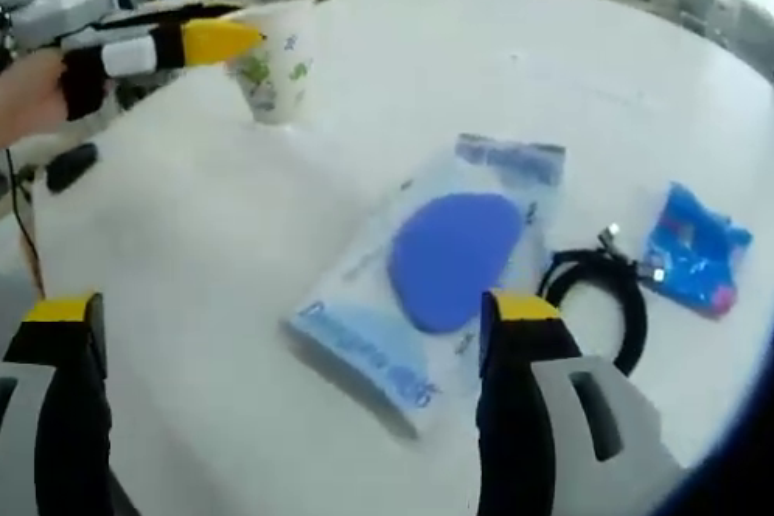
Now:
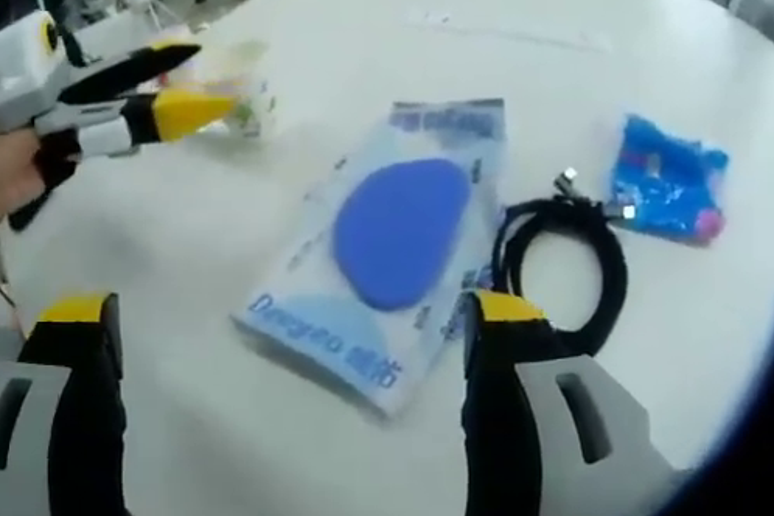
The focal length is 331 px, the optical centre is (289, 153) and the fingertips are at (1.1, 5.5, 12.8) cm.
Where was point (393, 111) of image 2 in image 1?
[459, 141]
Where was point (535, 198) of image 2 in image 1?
[580, 248]
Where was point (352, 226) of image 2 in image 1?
[410, 246]
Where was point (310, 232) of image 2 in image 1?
[369, 246]
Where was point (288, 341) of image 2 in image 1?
[337, 350]
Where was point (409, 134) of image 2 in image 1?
[473, 167]
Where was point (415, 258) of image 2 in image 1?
[465, 288]
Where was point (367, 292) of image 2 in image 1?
[415, 314]
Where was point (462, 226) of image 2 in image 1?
[510, 263]
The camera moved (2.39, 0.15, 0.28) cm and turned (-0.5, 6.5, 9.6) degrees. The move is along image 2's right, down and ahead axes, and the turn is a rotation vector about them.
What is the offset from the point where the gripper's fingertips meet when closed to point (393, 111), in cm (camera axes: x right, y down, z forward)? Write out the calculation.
Same point in image 1: (459, 141)
Lens distortion: too large to triangulate
Depth by eye ≈ 26.6 cm
Right of the camera ≈ 8.7 cm
Down from the camera ≈ -3.6 cm
Offset = (right, down, depth) - fingertips = (8.7, -3.6, 26.6) - (1.1, 5.5, 12.8) = (7.6, -9.1, 13.8) cm
Between the fingers? no
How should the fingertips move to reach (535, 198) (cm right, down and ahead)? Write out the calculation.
Same point in image 1: (580, 248)
Lens distortion: too large to triangulate
Depth by eye ≈ 17.4 cm
Right of the camera ≈ 16.3 cm
Down from the camera ≈ 2.9 cm
Offset = (right, down, depth) - fingertips = (16.3, 2.9, 17.4) - (1.1, 5.5, 12.8) = (15.2, -2.6, 4.6) cm
Between the fingers? no
